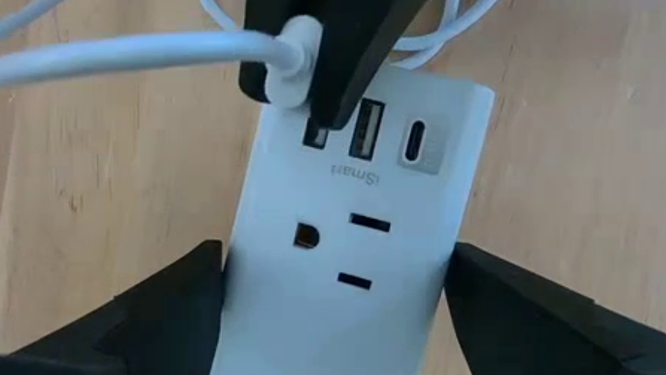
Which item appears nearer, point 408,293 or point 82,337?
point 82,337

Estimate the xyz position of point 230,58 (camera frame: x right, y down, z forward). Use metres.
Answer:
(-0.015, -0.018, 0.068)

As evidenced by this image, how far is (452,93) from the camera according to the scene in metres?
0.10

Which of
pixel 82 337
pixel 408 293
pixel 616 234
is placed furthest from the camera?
pixel 616 234

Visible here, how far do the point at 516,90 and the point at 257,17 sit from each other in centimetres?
9.0

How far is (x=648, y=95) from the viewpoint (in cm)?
14.0

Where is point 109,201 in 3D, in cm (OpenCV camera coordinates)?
(-7.2, 0.5, 15.0)

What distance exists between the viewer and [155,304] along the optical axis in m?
0.07

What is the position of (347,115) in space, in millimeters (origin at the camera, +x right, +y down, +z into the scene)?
(2, -13, 88)

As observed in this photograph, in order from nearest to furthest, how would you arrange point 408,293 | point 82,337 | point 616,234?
point 82,337 < point 408,293 < point 616,234

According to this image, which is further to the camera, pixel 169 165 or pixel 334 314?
pixel 169 165

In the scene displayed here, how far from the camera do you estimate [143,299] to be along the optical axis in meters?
0.07

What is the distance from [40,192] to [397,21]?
132mm

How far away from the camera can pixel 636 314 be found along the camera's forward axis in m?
0.14

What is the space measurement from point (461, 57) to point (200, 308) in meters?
0.10

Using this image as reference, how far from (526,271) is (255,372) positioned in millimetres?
58

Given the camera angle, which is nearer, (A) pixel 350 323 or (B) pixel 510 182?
(A) pixel 350 323

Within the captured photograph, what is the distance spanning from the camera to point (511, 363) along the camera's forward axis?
0.257 ft

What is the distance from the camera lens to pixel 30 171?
0.496ft

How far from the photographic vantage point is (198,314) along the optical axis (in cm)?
8.1

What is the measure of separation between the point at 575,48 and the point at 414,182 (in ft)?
0.25

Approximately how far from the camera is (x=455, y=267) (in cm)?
10.0

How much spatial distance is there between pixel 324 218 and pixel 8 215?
12.0 centimetres
